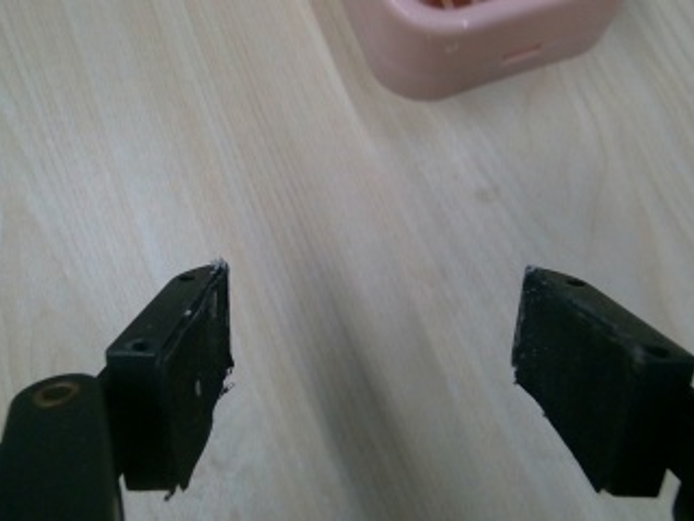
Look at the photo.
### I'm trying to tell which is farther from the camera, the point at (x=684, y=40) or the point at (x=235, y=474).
The point at (x=684, y=40)

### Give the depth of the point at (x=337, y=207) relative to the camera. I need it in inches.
6.0 in

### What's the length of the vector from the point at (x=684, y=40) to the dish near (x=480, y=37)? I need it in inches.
3.4 in

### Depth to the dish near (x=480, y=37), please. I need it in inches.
5.3 in

